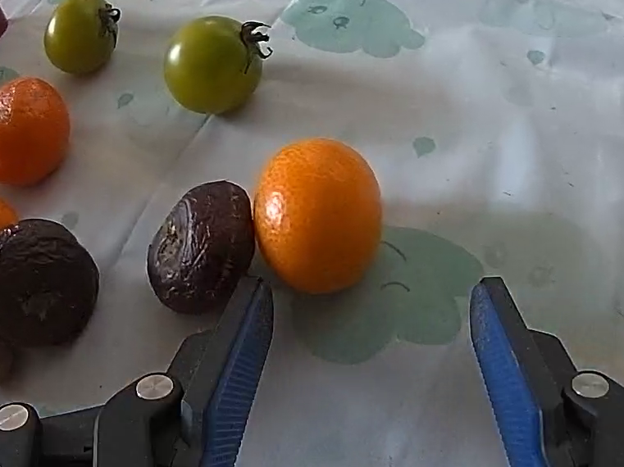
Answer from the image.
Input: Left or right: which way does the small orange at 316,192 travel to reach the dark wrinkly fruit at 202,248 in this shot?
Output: left
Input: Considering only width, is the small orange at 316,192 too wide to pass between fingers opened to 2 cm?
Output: yes
